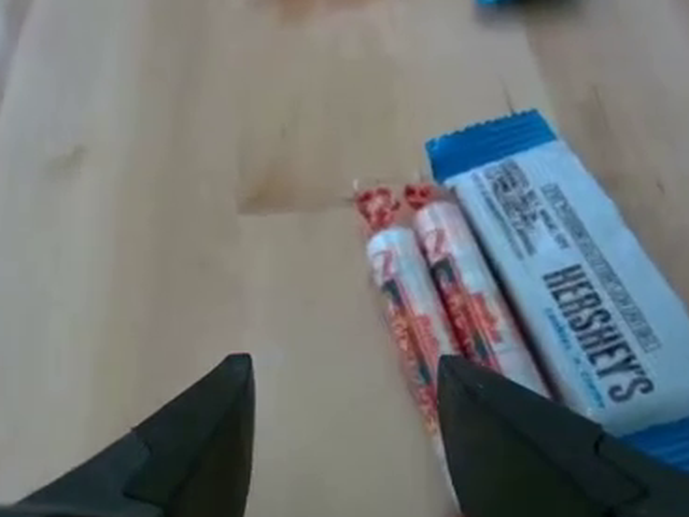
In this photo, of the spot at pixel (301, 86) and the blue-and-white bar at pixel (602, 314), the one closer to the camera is the blue-and-white bar at pixel (602, 314).
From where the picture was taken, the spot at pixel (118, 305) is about one hundred fifty-four millimetres away.
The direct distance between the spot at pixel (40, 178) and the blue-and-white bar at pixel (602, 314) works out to one hundred sixty-one millimetres.
